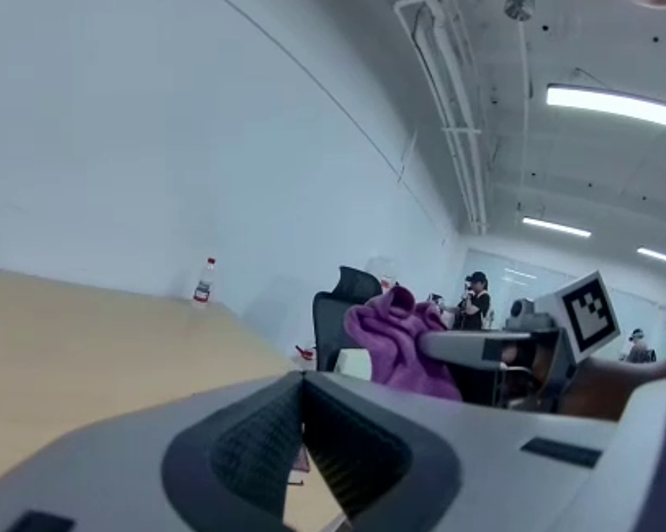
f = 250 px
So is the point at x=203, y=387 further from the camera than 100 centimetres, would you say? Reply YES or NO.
NO
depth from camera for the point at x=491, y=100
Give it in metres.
2.626 metres
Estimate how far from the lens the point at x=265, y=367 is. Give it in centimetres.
75.4 centimetres
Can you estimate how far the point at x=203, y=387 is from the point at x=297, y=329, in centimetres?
125.6 centimetres
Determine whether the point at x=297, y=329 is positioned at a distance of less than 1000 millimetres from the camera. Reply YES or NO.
NO
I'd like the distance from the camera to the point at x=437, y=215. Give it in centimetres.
356.3 centimetres
